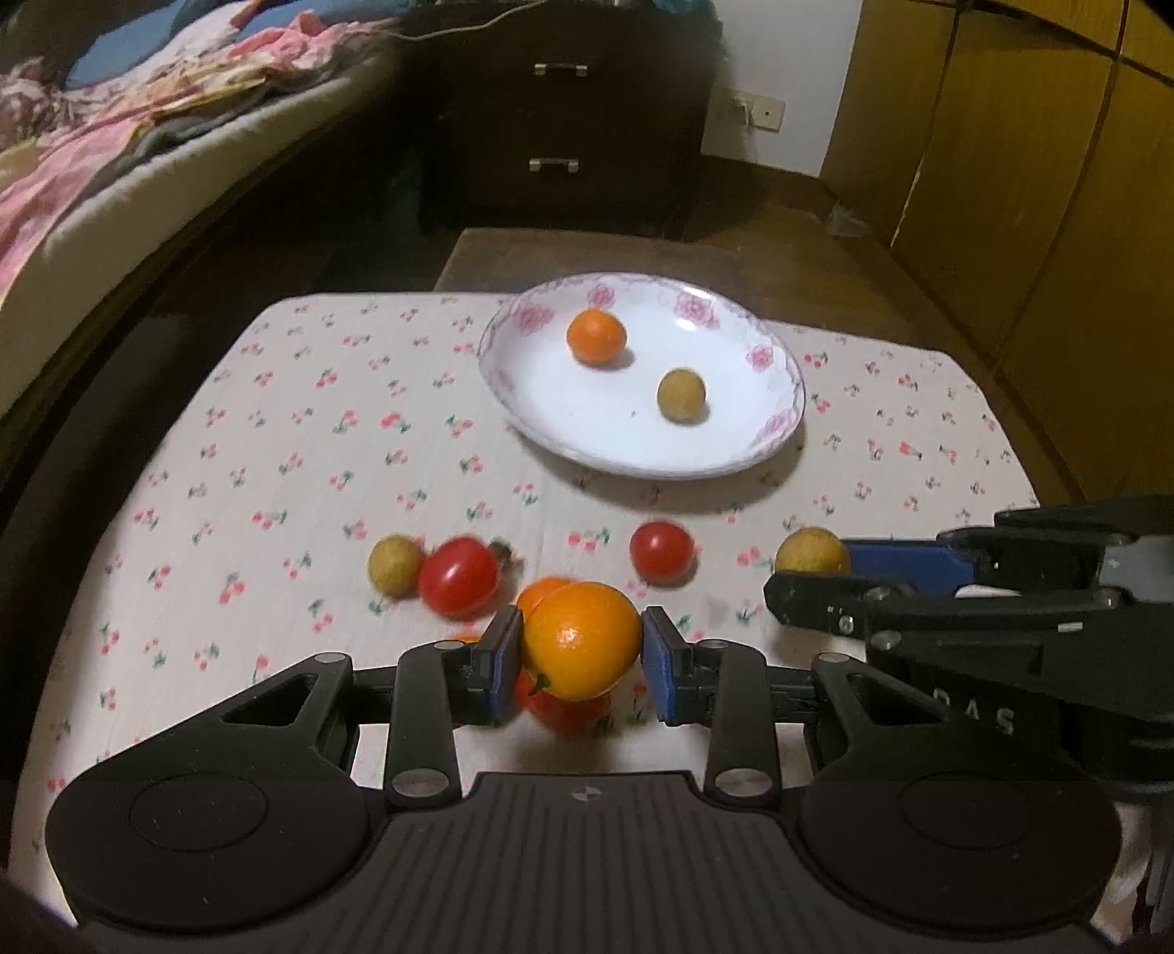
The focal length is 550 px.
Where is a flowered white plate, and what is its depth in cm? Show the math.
Position in the image: (601, 419)
Edges: (479, 352), (805, 399)
Span in pixels = sqrt((805 - 479)^2 + (399 - 352)^2) = 329 px
Actual span: about 18.2 cm
Depth = focal length * actual span / span in pixels = 550 * 18.2 / 329 = 30.4 cm
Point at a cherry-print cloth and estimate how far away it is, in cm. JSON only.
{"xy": [348, 422], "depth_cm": 29.2}
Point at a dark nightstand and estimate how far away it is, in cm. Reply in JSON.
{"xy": [569, 111], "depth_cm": 81.7}
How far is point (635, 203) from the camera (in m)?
0.975
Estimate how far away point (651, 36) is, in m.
0.697
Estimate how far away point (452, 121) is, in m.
0.816
